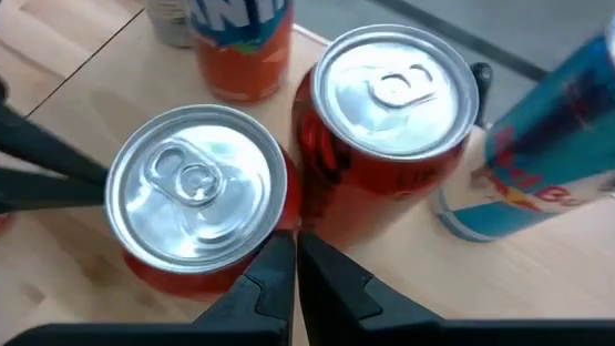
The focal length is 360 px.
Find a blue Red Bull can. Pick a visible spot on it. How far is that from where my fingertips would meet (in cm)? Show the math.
Where the fingertips would meet: pixel (302, 249), depth ≈ 10.9 cm
Blue Red Bull can: pixel (552, 158), depth ≈ 13.8 cm
Ahead = object depth - fingertip depth = 13.8 - 10.9 = 2.9 cm
Right of the fingertips ≈ 10.0 cm
Down from the fingertips ≈ -3.0 cm
Straight-line distance = √(ahead² + right² + down²) = √(2.9² + 10.0² + (-3.0)²) = 10.8 cm
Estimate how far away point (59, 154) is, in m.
0.129
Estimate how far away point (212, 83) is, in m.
0.245
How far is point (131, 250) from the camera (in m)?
0.101
